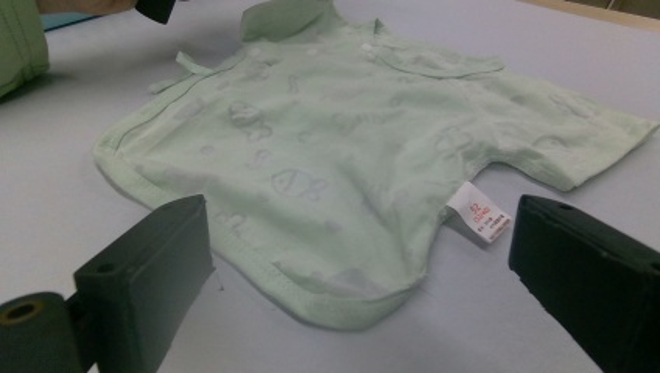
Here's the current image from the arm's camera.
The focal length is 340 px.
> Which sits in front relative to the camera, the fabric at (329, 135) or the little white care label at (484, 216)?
The nearer one is the little white care label.
